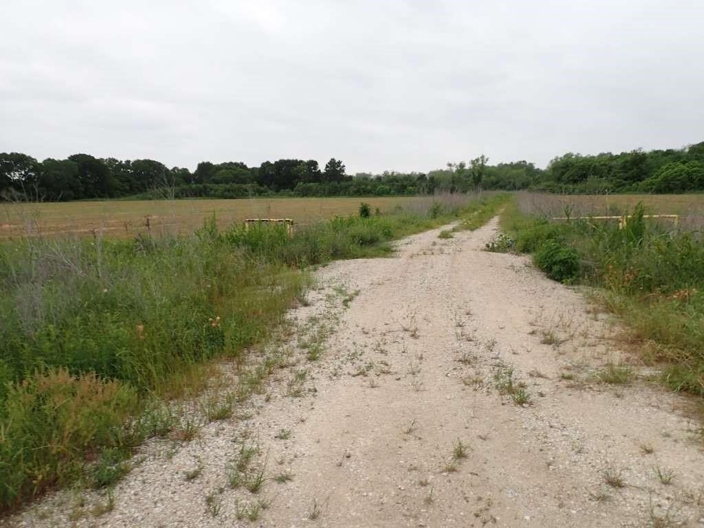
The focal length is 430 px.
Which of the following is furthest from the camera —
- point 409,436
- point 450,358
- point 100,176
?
point 100,176

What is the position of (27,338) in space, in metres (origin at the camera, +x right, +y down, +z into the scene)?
(-3.09, 0.71, 4.13)

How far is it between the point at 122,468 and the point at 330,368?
2.10 metres

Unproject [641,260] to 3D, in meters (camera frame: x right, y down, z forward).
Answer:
(4.50, -0.05, 6.75)

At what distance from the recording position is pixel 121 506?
2.44 meters

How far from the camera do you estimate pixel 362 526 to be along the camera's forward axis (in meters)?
2.31

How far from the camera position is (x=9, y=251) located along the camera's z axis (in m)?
6.22

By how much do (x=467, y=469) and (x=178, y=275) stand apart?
487 centimetres

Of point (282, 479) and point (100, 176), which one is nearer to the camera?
point (282, 479)

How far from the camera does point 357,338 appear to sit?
5266mm

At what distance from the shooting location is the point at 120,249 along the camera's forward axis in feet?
28.9

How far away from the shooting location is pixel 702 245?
6895mm

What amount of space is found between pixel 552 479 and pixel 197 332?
3674mm

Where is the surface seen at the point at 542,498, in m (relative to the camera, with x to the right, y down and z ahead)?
(1.08, 1.33, 2.47)

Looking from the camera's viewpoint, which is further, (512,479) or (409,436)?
(409,436)

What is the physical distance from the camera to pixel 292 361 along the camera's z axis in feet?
15.1

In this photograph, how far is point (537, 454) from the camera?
2.88m

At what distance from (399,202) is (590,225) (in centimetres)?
2226

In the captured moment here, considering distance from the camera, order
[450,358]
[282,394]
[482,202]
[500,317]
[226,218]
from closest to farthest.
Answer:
[282,394] < [450,358] < [500,317] < [226,218] < [482,202]

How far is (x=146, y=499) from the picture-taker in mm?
2502

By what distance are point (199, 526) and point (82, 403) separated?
4.42 feet

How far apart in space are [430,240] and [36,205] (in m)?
10.7

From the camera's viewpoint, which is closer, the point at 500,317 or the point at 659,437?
the point at 659,437
